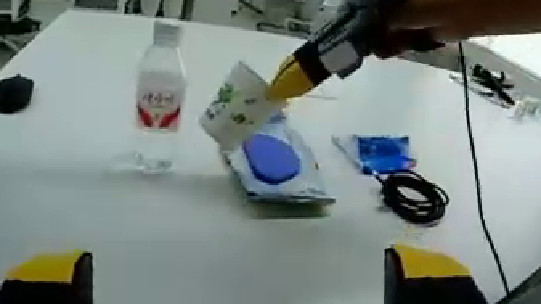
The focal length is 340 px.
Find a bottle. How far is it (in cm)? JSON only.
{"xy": [161, 68], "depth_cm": 34.0}
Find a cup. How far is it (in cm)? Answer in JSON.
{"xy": [239, 108], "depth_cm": 34.4}
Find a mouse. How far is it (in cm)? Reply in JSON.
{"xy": [12, 98], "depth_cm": 42.8}
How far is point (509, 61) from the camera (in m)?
2.019
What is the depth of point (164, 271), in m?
0.267
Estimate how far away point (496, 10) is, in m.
0.220
